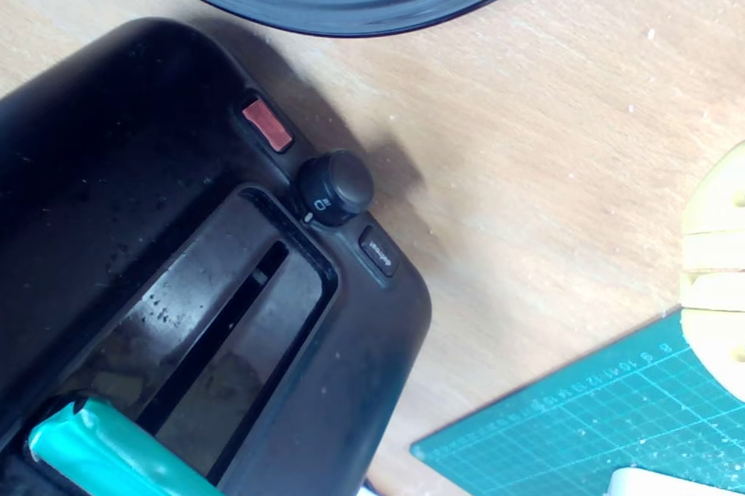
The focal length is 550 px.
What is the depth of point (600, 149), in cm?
27.6
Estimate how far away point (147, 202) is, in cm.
22.5
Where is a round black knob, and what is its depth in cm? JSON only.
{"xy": [336, 186], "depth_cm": 27.6}
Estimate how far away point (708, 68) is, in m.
0.232
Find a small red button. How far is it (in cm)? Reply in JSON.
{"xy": [267, 125], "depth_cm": 27.9}
